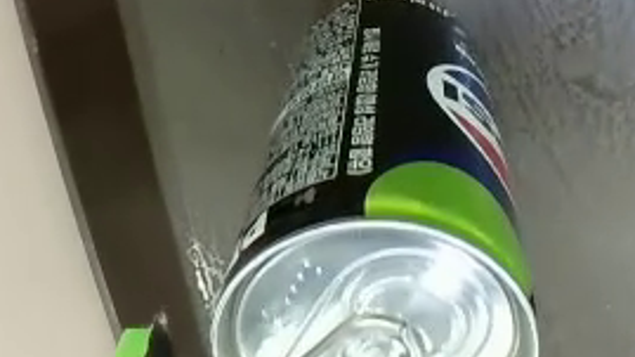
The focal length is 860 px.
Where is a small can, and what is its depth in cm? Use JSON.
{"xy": [371, 317], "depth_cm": 12.7}
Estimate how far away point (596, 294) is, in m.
0.265
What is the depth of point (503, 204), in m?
0.146
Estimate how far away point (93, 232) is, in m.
0.234
